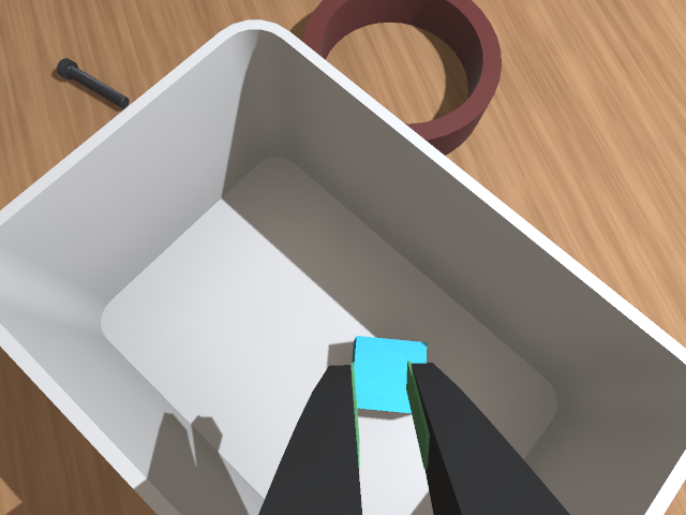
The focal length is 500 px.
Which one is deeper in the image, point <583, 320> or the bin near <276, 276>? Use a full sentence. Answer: Measured from the camera, the farther of the bin near <276, 276> and point <583, 320> is the bin near <276, 276>.
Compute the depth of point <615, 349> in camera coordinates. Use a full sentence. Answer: The photo places point <615, 349> at a depth of 6.0 inches.
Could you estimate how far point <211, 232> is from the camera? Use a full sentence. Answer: Looking through the camera, point <211, 232> is about 8.8 inches away.
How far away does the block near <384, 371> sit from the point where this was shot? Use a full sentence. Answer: Measured from the camera, the block near <384, 371> is 7.6 inches away.
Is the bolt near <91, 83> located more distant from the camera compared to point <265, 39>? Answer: yes
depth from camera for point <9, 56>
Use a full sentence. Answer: The depth of point <9, 56> is 9.8 inches.
